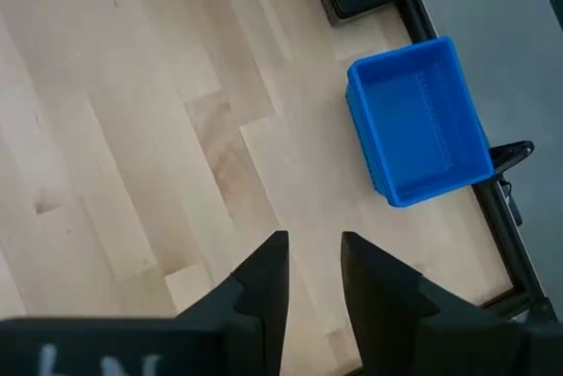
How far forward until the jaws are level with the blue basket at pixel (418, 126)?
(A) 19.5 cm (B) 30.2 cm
B
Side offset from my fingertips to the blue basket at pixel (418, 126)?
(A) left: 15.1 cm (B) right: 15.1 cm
B
